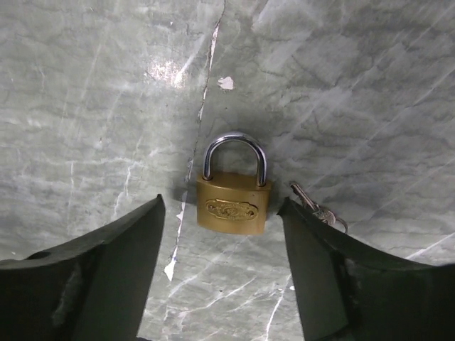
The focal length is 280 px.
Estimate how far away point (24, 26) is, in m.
0.119
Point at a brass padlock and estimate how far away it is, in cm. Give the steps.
Location: (232, 199)
Opposite edges: (197, 183), (271, 183)
Span in pixels = 271 - 197 = 74 px
True span ≈ 3.7 cm
Depth = focal length · true span / span in pixels = 280 · 3.7 / 74 = 14.0 cm
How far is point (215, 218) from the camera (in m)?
0.145
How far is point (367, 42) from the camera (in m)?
0.103
